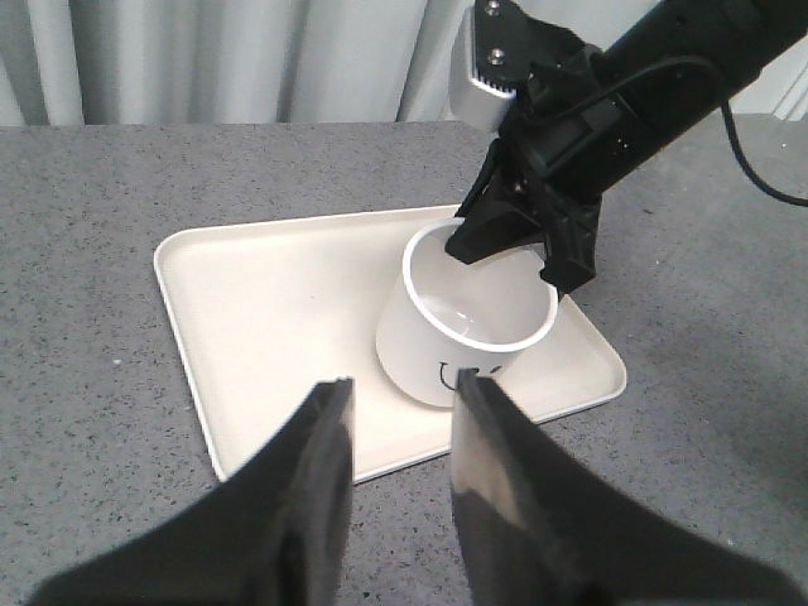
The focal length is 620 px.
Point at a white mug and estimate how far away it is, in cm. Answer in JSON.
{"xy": [452, 314], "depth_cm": 41.7}
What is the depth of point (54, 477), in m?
0.30
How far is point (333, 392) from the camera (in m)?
0.11
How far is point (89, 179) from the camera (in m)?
0.47
